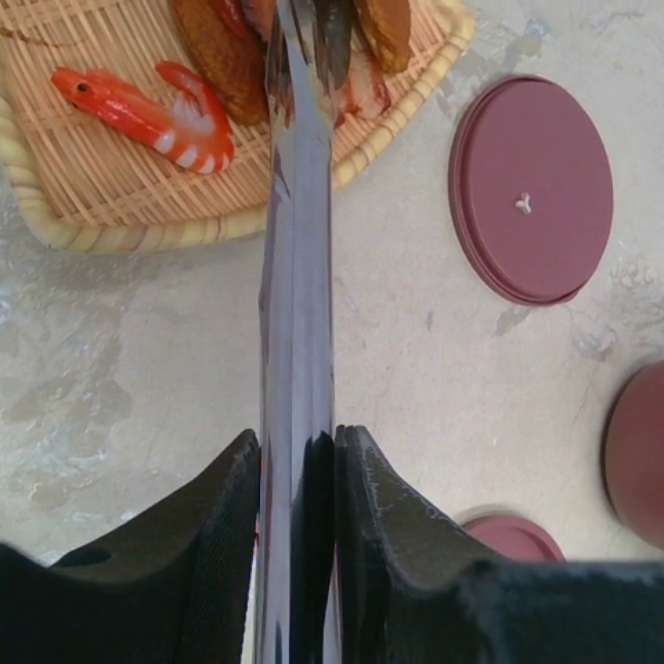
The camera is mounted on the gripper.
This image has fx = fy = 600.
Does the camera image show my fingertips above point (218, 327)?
no
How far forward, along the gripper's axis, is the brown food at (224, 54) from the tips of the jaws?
approximately 179 mm
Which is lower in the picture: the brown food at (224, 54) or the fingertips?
the fingertips
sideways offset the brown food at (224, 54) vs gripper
left: 41 mm
